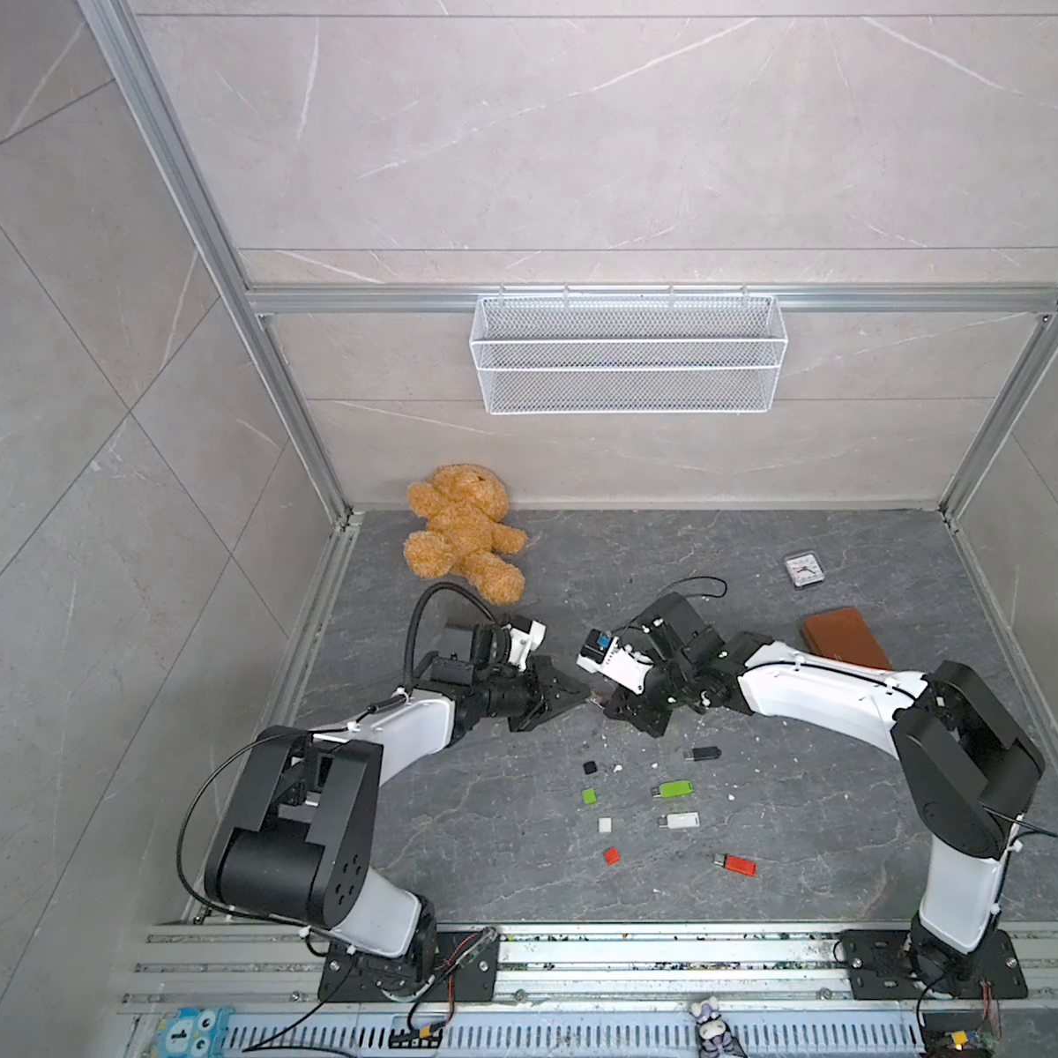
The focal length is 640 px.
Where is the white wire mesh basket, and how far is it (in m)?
(523, 365), 0.953 m
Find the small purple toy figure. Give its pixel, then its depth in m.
(715, 1039), 0.681 m
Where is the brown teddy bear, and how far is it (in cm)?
(463, 507), 111.3 cm
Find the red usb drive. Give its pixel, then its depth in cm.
(730, 862), 82.6 cm
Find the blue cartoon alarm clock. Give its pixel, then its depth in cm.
(186, 1031), 69.6 cm
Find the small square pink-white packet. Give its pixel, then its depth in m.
(806, 569), 1.112 m
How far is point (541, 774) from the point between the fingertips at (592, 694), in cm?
14.1
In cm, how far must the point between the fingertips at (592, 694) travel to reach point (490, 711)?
14.6
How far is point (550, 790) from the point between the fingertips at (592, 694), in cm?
14.7
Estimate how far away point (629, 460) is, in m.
1.183
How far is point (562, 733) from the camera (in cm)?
93.8
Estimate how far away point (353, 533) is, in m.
1.210
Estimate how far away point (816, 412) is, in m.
1.093
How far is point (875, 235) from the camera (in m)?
0.889
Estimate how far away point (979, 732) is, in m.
0.537
